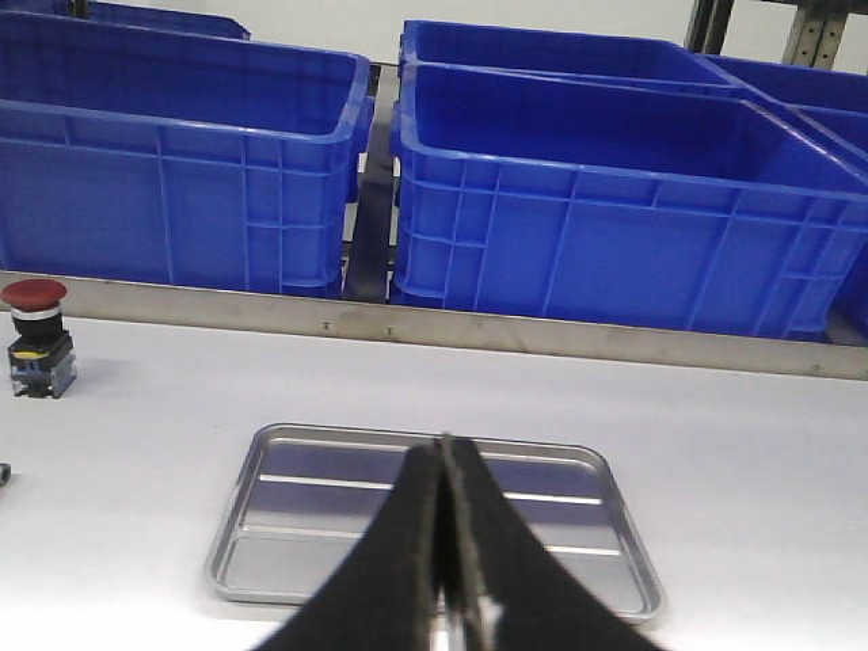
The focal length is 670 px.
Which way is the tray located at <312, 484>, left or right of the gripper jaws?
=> left
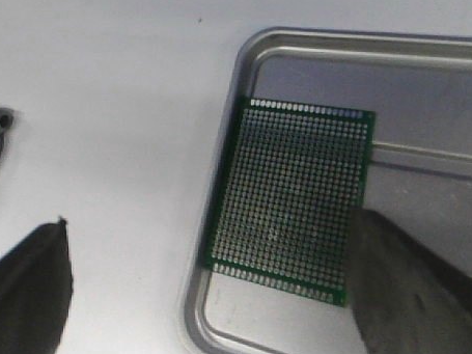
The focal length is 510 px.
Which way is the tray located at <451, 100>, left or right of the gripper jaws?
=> right
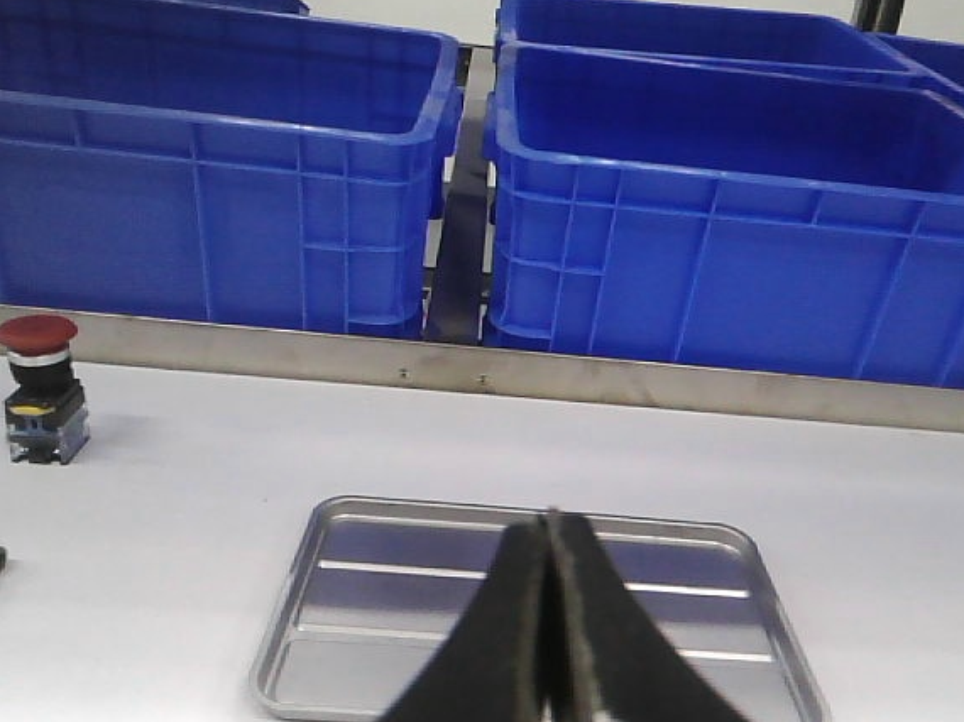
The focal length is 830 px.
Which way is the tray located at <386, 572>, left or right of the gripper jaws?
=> left
